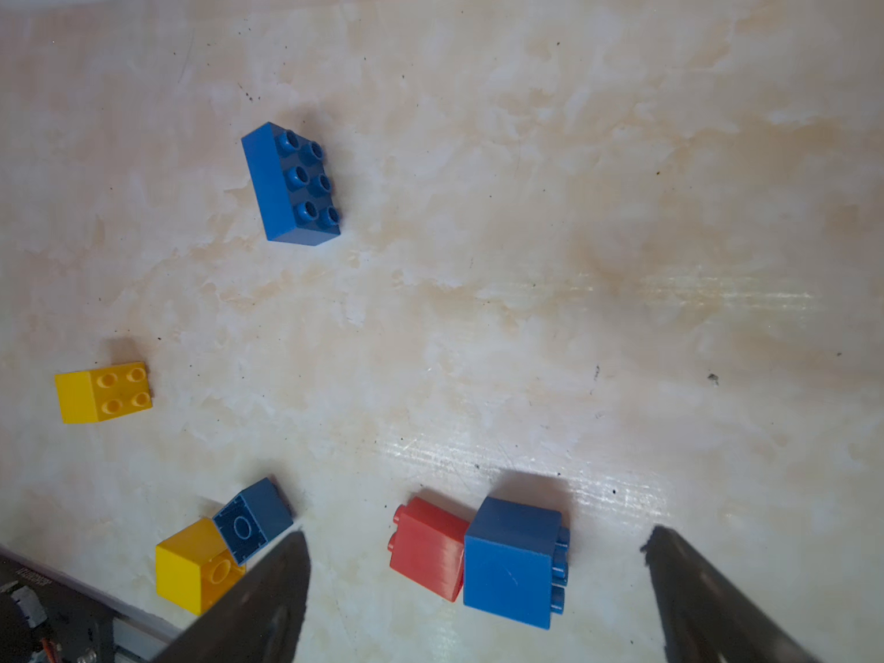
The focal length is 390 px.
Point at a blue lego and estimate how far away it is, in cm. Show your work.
Location: (517, 537)
Endpoints: (465, 551), (567, 573)
Span in the image = sqrt((567 - 465)**2 + (573 - 551)**2) = 104 px
Physical span ~ 4.4 cm
Distance = focal length * physical span / span in the image = 390 * 4.4 / 104 = 16.5 cm
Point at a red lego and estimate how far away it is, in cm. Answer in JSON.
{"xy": [429, 539], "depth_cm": 19.4}
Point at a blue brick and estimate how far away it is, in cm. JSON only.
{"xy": [255, 515], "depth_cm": 22.2}
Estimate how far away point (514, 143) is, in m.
0.18
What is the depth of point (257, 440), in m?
0.25
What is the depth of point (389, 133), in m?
0.20
